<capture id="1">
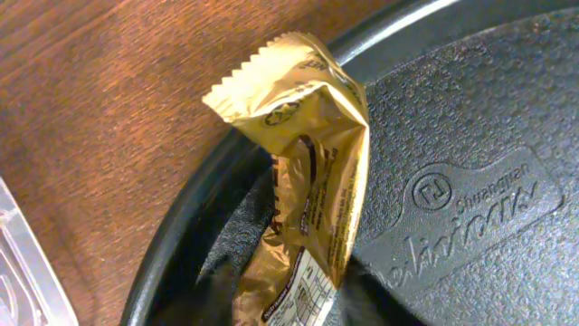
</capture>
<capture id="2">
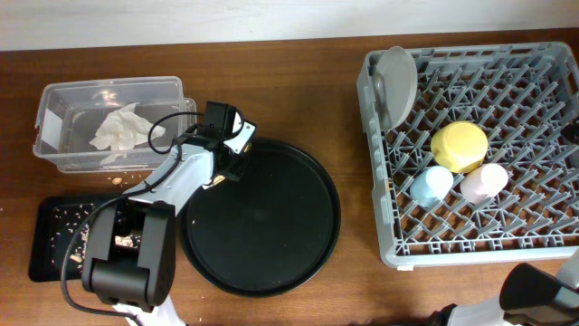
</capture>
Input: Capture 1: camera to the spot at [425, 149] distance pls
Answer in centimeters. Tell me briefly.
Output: Depth: 10.5 cm.
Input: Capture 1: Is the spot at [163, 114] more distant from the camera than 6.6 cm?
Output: yes
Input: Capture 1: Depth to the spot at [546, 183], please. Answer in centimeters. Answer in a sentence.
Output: It's 10.2 cm away.
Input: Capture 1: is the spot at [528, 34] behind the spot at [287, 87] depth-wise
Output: yes
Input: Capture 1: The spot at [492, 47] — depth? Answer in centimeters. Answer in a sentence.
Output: It's about 9.8 cm away.
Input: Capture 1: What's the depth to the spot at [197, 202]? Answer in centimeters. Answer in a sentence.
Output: The camera is 10.0 cm from the spot at [197, 202].
